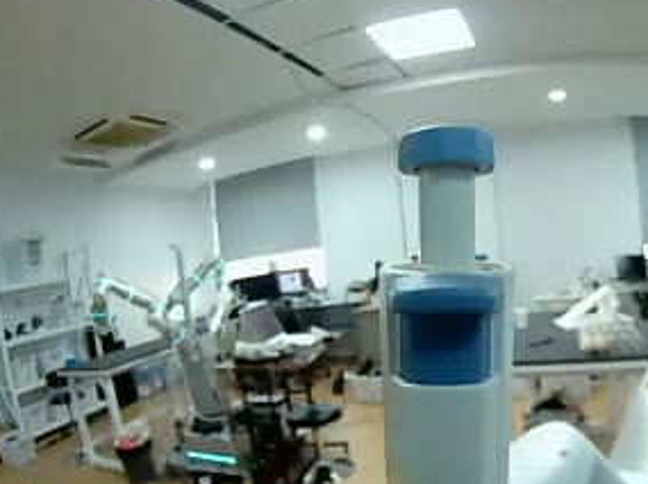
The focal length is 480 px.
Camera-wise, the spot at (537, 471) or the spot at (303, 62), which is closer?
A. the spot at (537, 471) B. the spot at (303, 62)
A.
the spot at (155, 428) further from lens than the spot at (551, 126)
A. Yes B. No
B.
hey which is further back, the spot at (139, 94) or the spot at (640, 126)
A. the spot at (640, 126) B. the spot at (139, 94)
A.
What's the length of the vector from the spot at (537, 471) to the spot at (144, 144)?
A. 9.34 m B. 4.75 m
B.
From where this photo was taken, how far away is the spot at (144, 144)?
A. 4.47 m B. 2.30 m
A.
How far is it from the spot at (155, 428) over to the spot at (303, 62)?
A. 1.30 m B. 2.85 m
B.
